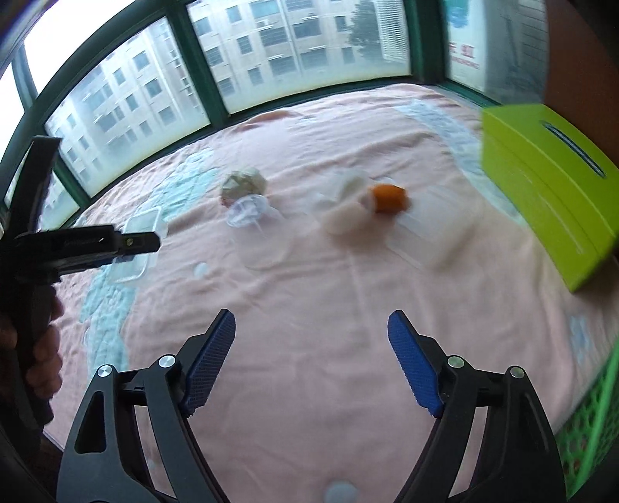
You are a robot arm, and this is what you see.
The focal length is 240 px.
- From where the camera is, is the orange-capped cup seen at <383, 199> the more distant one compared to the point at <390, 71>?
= no
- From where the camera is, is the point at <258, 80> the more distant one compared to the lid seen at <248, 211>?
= yes
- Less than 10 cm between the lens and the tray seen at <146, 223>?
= no
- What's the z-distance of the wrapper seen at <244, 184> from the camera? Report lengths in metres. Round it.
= 0.24
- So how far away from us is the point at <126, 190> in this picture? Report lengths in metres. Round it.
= 0.49
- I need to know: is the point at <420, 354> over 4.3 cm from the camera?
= yes
